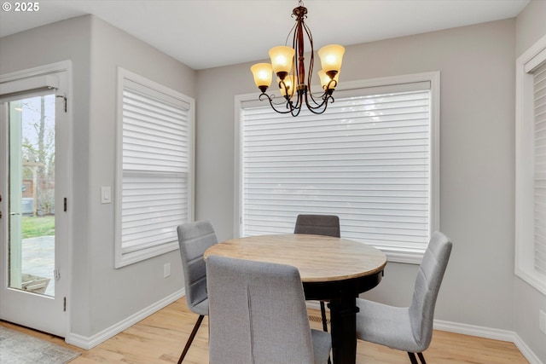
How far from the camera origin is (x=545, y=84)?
6.50 ft

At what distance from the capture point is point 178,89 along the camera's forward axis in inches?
122

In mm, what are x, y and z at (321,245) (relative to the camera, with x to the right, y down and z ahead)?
(332, 435, 1960)

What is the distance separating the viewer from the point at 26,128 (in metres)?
2.45

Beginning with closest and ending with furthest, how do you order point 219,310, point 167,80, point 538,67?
point 219,310, point 538,67, point 167,80

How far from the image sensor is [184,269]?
1854 mm

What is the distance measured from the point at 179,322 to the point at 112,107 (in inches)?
77.1

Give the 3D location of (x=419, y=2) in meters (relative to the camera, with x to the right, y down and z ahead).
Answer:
(1.06, -1.30, 2.05)

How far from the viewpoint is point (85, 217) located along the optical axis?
217cm

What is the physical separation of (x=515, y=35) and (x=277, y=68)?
204 cm

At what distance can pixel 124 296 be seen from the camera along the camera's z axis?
2.45m

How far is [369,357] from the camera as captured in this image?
2.05 m

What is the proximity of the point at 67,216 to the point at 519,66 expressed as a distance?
144 inches

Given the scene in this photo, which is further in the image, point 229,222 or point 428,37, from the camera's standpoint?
point 229,222

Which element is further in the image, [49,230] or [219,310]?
[49,230]

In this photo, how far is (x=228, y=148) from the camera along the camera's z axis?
10.5ft

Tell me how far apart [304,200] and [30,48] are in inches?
108

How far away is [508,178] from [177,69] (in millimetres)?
3249

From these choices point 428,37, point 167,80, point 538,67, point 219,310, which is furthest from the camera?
point 167,80

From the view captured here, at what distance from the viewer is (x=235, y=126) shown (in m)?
3.15

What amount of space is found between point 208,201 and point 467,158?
2.56m

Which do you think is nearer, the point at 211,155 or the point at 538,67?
the point at 538,67

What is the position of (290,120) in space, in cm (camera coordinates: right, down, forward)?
(18, -64, 298)
